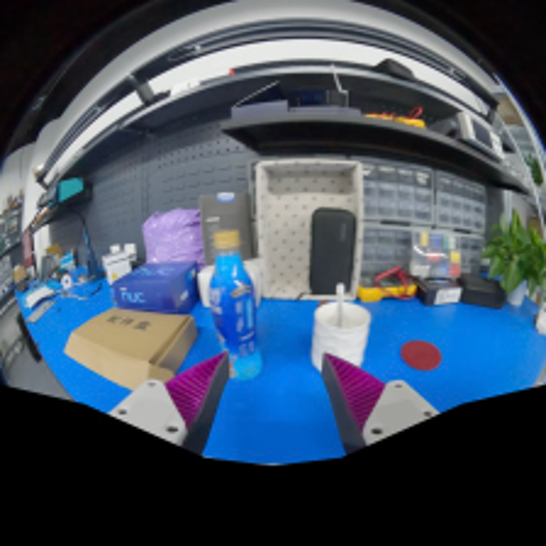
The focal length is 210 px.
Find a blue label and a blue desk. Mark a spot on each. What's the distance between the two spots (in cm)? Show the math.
Blue label: pixel (235, 315), depth ≈ 25.5 cm
Blue desk: pixel (281, 410), depth ≈ 23.6 cm
Gap across the image ≈ 14.1 cm
Depth gap = 25.5 - 23.6 = 1.9 cm
Total distance = sqrt(gap across the image^2 + depth gap^2) = sqrt(14.1^2 + 1.9^2) = 14.2 cm
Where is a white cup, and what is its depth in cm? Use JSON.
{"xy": [342, 332], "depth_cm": 25.9}
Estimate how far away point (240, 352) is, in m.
0.278
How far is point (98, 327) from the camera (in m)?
0.293
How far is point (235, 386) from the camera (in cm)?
28.2
